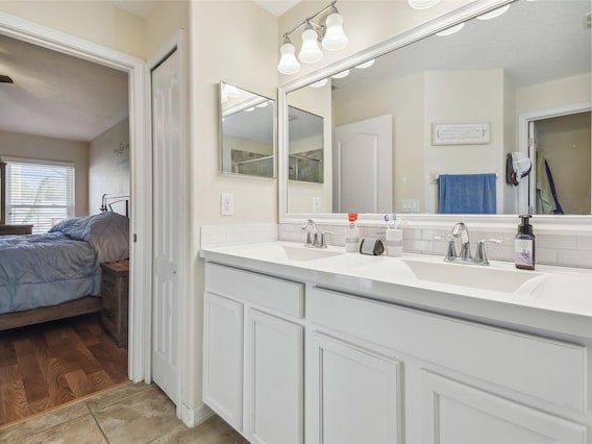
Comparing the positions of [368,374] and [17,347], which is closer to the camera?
[368,374]

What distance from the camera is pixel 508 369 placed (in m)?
0.62

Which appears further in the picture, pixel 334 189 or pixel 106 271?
pixel 106 271

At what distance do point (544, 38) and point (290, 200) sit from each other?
1325 millimetres

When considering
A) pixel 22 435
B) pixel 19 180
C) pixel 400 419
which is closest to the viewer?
pixel 400 419

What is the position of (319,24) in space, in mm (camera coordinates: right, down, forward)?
(128, -1068, 1638)

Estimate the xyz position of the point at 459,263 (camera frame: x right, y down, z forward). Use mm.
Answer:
(583, 147, 1070)

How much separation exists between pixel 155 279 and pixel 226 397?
0.87 meters

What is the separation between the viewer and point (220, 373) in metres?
1.40

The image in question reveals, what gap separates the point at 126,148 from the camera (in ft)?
13.7

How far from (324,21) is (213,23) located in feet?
1.91

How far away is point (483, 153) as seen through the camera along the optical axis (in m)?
1.15

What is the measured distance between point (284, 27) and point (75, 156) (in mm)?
5439

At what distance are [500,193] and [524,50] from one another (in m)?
0.51

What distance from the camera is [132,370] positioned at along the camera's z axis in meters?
1.94

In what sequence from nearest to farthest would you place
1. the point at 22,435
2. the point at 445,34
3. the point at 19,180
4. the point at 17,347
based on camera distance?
the point at 445,34 < the point at 22,435 < the point at 17,347 < the point at 19,180

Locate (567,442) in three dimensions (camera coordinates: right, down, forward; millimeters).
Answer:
(511, 414, 558)

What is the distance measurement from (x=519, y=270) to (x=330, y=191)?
99 centimetres

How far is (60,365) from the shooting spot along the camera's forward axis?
2167mm

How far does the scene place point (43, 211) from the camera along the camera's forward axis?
5356mm

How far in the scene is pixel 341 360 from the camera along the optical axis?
36.1 inches

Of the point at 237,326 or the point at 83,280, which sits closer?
the point at 237,326

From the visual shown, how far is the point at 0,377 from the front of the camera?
1996 mm
